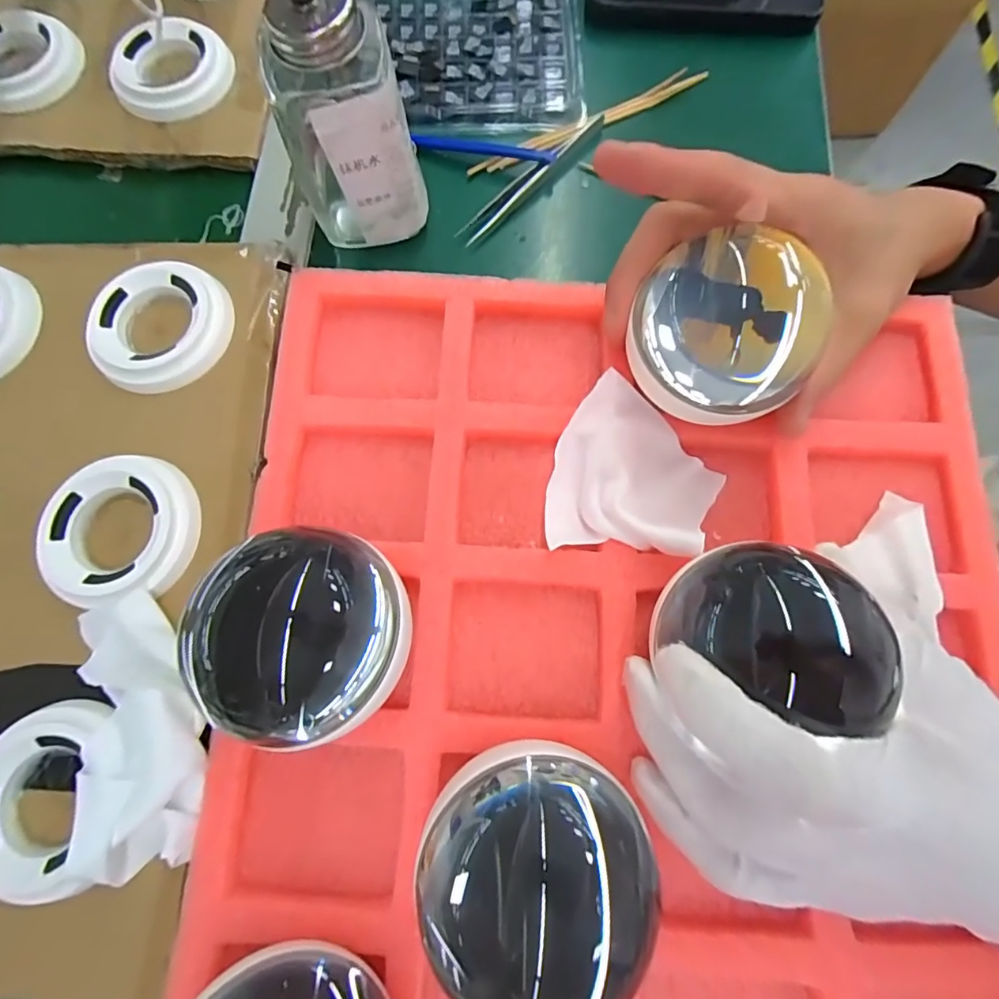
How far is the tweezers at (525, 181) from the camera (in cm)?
29.1
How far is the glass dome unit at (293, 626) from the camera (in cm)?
18.5
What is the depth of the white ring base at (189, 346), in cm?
25.6
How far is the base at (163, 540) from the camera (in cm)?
23.1
